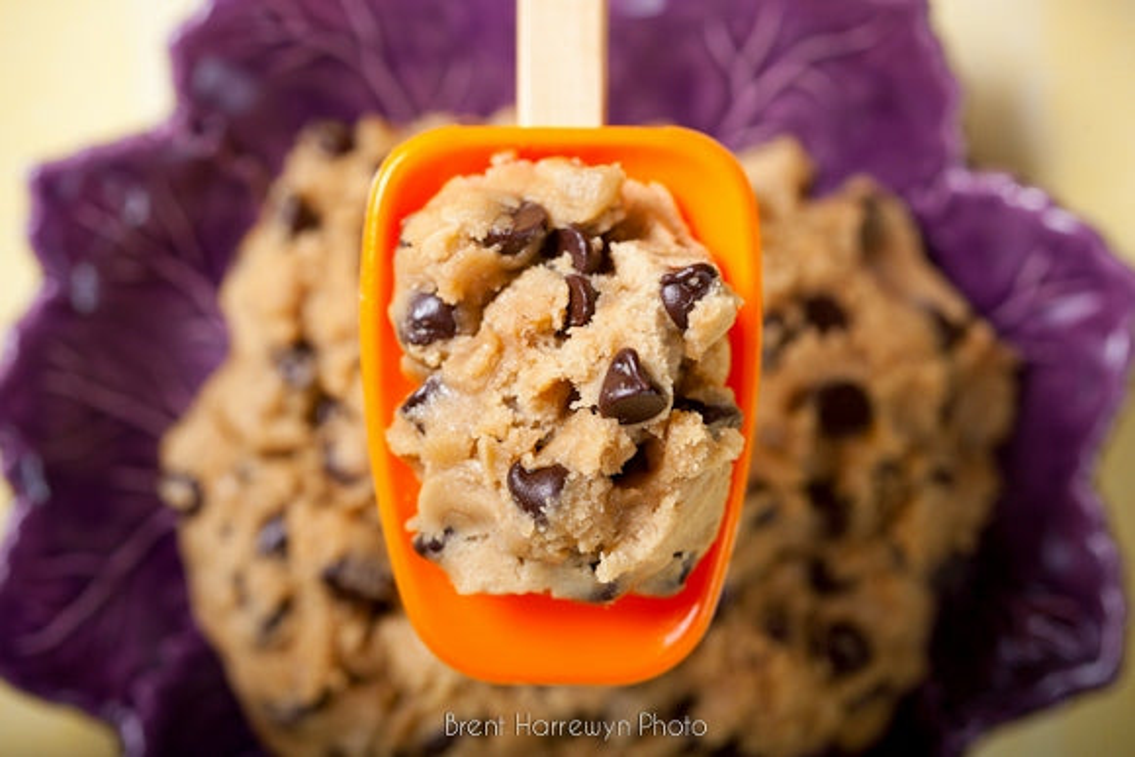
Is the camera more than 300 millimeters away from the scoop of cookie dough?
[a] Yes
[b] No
b
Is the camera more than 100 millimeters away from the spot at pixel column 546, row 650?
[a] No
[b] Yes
b
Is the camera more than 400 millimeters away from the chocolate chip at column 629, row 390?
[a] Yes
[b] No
b
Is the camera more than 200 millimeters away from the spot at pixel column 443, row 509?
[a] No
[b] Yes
b
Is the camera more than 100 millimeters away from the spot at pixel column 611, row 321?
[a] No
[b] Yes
b
